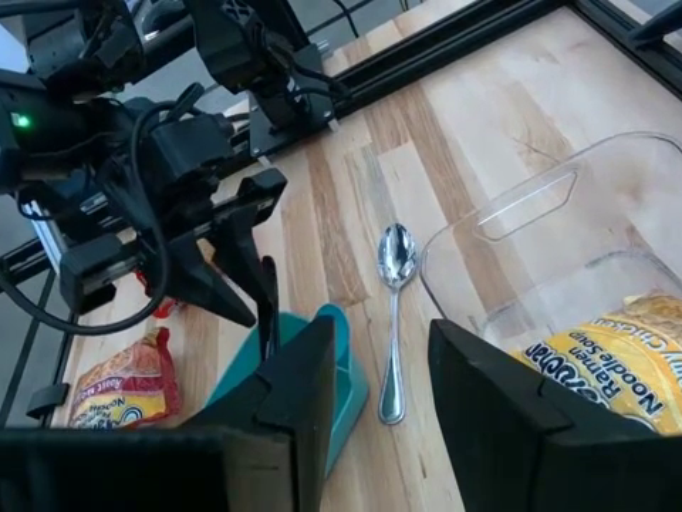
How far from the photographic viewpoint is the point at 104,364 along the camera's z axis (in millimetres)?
470

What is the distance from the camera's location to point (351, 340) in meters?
0.414

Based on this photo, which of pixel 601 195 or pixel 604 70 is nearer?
pixel 601 195

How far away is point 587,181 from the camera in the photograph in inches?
15.72

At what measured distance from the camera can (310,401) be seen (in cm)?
7.0

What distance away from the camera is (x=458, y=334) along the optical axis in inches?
3.62

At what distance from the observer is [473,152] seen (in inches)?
18.80

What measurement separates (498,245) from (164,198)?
0.275 m

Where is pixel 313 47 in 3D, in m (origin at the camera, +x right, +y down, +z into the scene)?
(-0.044, -0.331, 0.733)

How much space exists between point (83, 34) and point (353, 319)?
0.987 ft

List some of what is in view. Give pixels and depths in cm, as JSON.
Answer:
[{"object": "metal spoon", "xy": [392, 320], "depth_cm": 40.6}]

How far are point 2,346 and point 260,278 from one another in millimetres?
2535

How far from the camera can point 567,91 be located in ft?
1.538

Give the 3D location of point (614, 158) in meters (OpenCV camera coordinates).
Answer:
(0.239, -0.085, 0.401)

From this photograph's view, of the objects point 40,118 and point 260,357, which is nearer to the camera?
point 40,118

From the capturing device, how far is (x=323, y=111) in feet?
1.981

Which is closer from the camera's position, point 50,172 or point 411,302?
point 50,172

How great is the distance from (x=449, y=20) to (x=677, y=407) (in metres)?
0.539
